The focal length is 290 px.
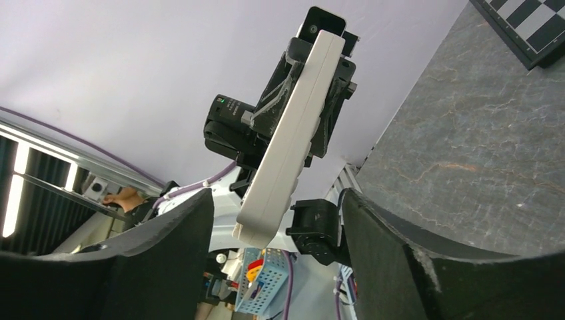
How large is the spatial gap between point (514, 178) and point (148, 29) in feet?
2.366

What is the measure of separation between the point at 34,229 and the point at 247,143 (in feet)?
13.678

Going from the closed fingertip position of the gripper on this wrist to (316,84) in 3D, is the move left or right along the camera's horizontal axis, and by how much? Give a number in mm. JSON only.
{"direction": "right", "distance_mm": 22}

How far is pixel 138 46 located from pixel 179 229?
0.699 metres

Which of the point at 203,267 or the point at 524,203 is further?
the point at 524,203

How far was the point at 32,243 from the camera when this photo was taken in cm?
336.9

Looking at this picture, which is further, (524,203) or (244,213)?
(524,203)

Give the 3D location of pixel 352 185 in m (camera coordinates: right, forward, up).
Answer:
(0.169, 0.680, -0.058)

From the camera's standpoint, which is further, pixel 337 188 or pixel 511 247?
pixel 337 188

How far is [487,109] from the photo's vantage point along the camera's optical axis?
0.391 m

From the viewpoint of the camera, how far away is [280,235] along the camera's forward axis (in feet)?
1.469

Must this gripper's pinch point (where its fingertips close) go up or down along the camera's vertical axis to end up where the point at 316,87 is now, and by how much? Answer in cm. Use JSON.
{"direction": "up", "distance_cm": 6.0}

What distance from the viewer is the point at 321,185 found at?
80.1 centimetres

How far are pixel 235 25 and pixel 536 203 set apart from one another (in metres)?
0.613

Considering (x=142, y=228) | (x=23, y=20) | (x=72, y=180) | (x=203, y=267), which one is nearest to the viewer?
(x=142, y=228)

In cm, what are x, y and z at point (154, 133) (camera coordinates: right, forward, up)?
(-32.8, 74.2, 7.1)

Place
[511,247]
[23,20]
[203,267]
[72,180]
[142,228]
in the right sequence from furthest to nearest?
[72,180], [23,20], [511,247], [203,267], [142,228]

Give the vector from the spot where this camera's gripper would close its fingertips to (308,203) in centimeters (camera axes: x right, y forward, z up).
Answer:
(4.5, 31.7, -5.1)

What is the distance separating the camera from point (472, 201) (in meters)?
0.352

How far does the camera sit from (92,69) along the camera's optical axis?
0.680 metres

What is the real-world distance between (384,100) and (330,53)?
1.871ft

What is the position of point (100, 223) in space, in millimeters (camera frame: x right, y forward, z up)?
(-2863, 4525, -982)

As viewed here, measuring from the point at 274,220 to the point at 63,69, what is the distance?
2.606 ft

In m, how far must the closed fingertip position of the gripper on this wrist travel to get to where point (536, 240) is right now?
0.274

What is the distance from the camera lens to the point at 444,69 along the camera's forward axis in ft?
1.735

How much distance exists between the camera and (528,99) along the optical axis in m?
0.338

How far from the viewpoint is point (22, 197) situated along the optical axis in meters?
2.880
